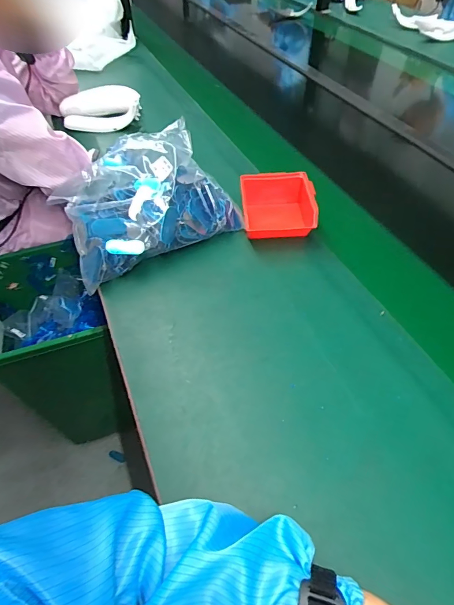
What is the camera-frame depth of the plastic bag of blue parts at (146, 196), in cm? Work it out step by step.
Edge pixels: (80, 277), (238, 208)
Physical size across the view ≈ 30.0 cm
Size in pixels = sqrt((238 - 80)^2 + (277 - 208)^2) = 172 px
Focal length ≈ 370 px
Distance from the camera = focal length * physical size / size in pixels = 370 * 30.0 / 172 = 64.5 cm
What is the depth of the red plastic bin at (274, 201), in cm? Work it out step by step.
Edge pixels: (242, 205), (318, 205)
Physical size across the view ≈ 13.6 cm
Size in pixels = 318 - 242 = 76 px
Distance from the camera = focal length * physical size / size in pixels = 370 * 13.6 / 76 = 66.2 cm
